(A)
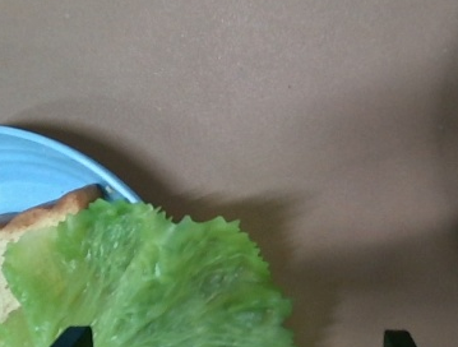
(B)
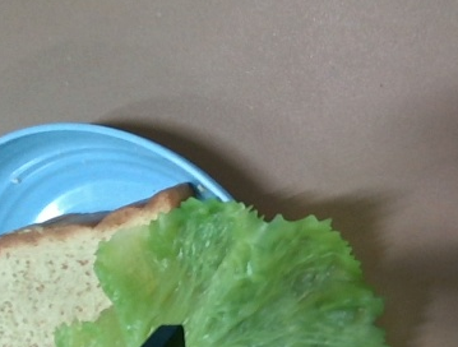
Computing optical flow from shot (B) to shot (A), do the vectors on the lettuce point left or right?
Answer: Left
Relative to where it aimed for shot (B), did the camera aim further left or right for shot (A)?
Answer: Right
